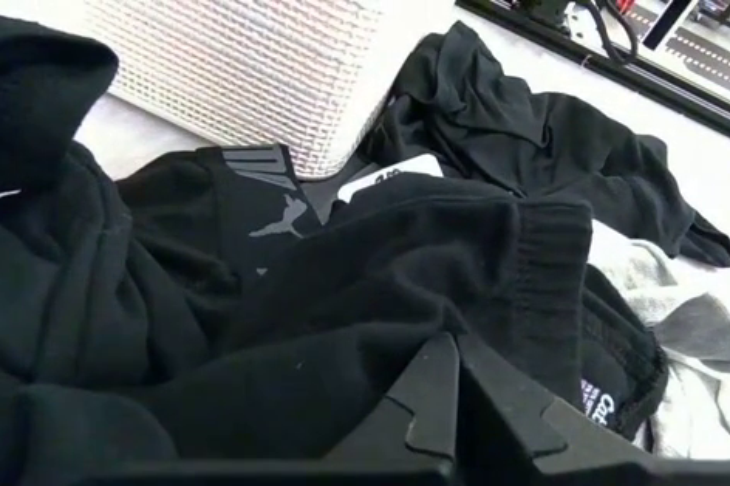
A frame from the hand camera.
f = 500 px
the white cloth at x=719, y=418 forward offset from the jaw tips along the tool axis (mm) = 47
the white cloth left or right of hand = right
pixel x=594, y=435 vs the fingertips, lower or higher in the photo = lower
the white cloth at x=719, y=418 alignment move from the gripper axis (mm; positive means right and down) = (98, 48)
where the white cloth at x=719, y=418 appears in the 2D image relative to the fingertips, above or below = below
